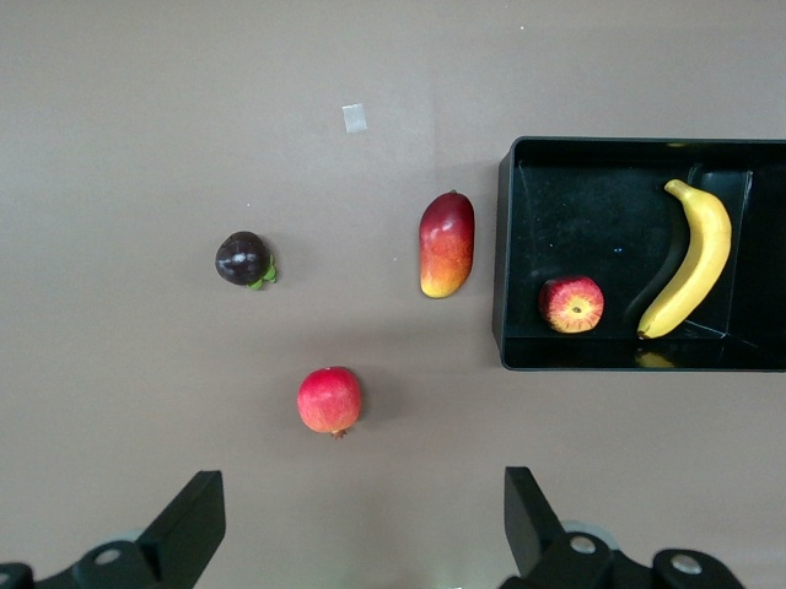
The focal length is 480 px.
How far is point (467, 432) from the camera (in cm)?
62.7
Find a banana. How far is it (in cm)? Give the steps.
Pixel: (700, 270)
Opposite edges: (677, 326), (702, 191)
Span in the image = √((702 - 677)² + (326 - 191)²) = 137 px
Real span ≈ 15.8 cm
Depth = focal length · real span / span in the image = 480 · 15.8 / 137 = 55.4 cm
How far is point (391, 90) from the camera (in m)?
0.549
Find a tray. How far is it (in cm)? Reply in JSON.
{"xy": [585, 207], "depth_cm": 57.3}
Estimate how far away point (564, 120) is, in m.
0.555
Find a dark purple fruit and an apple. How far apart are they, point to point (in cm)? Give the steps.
Dark purple fruit: pixel (243, 258), depth ≈ 53.2 cm
Apple: pixel (571, 300), depth ≈ 52.9 cm
Offset across the image ≈ 36.9 cm
Depth offset = 53.2 - 52.9 = 0.3 cm
Distance = √(offset across the image² + depth offset²) = √(36.9² + 0.3²) = 36.9 cm
